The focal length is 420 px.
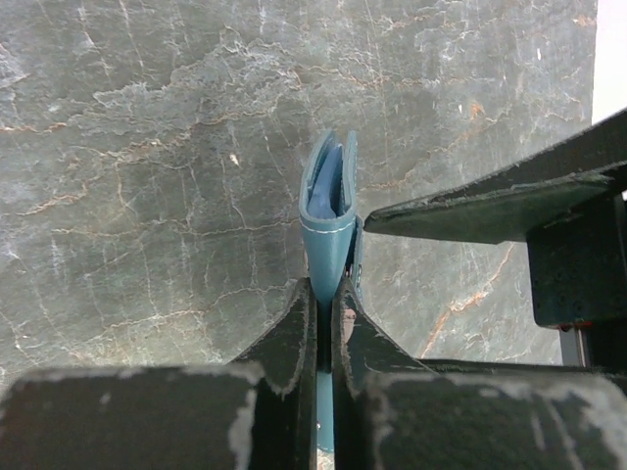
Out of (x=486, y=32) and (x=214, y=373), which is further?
(x=486, y=32)

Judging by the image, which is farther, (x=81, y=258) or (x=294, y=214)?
(x=294, y=214)

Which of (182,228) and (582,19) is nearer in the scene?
(182,228)

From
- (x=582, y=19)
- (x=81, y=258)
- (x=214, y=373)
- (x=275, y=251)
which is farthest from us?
(x=582, y=19)

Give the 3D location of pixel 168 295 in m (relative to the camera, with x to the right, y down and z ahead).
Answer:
(-0.061, 0.026, 0.183)

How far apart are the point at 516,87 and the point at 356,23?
7.69 inches

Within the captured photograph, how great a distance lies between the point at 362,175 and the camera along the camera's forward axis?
0.819ft

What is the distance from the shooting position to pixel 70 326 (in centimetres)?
16.0

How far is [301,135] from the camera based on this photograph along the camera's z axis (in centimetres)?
21.9

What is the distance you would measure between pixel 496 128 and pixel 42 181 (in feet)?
1.04

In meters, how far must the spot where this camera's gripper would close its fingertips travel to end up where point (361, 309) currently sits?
0.04

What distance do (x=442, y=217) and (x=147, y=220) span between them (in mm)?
118

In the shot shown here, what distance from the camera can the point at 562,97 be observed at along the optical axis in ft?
1.38

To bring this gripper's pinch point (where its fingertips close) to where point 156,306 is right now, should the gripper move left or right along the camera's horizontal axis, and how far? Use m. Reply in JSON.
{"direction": "left", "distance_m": 0.070}

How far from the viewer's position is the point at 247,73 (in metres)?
0.20

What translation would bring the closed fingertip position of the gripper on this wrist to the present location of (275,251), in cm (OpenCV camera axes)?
(-2.3, -1.1, 6.6)

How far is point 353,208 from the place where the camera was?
11.5 centimetres

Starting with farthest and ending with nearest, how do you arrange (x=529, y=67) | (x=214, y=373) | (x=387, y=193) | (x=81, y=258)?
(x=529, y=67), (x=387, y=193), (x=81, y=258), (x=214, y=373)

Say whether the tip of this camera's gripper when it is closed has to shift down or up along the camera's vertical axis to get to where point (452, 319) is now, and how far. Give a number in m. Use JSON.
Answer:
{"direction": "down", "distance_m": 0.046}

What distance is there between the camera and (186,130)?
0.18 meters

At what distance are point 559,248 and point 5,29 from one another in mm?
214

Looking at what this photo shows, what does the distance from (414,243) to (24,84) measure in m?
0.22

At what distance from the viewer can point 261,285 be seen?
0.21m

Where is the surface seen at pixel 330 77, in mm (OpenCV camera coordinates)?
(9, -85, 228)

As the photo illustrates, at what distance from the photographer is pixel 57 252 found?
156 mm

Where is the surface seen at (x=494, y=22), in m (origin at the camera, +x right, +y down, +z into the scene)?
(0.143, -0.168, 0.327)

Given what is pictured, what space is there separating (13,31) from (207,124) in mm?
71
